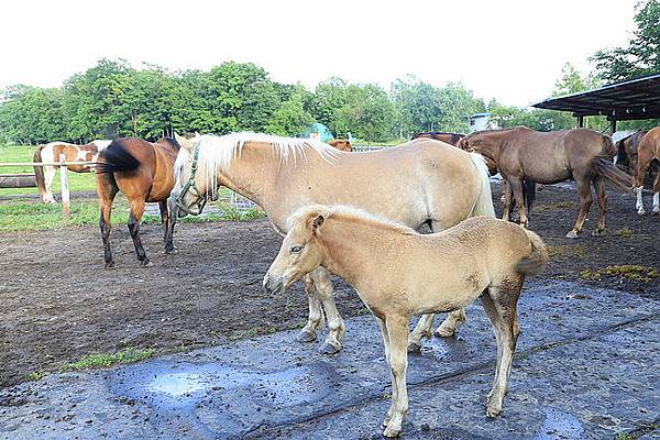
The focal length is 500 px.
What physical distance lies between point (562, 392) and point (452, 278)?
1249 mm

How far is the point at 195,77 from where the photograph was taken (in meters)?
45.4

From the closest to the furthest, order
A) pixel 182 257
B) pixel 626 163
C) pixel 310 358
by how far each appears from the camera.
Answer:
pixel 310 358 < pixel 182 257 < pixel 626 163

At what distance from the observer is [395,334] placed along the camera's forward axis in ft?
9.32

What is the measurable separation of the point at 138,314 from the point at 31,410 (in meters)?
1.99

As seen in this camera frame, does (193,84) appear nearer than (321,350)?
No

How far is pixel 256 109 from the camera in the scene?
130 feet

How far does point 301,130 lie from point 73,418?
1518 inches

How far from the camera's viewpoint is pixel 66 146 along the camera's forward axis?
46.9ft

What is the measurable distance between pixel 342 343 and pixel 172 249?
4.78m

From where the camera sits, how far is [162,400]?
11.1ft

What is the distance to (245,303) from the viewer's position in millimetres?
5559

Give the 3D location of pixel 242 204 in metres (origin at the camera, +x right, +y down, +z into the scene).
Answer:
(-2.45, -0.45, 14.05)

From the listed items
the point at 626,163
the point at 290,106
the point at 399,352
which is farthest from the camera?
the point at 290,106

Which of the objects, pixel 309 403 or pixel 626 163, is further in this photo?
pixel 626 163

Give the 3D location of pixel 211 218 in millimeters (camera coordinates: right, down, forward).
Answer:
(-2717, -38, 11508)

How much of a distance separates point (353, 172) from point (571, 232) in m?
5.83

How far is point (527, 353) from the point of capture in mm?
3986

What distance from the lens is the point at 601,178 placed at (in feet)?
29.6

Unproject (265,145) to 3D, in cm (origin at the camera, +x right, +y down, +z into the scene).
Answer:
(-58, -67, 452)

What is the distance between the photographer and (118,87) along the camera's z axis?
139 ft

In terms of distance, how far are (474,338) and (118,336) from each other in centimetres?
322

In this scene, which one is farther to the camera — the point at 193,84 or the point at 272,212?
the point at 193,84
